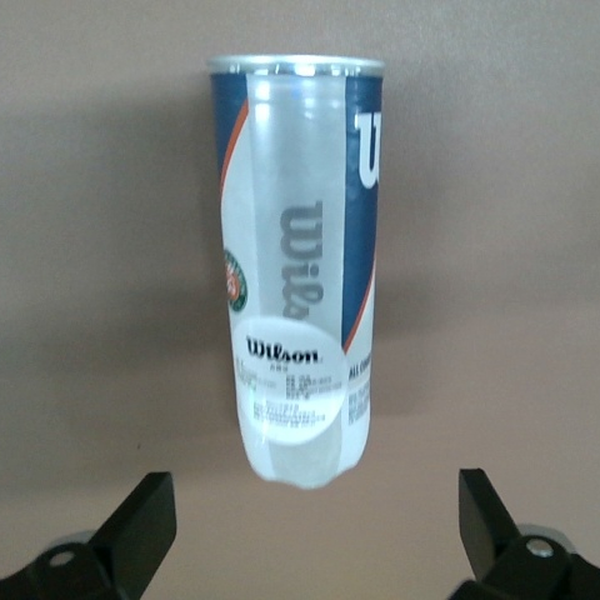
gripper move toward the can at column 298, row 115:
8 millimeters to the left, 127 millimeters up and 31 millimeters forward
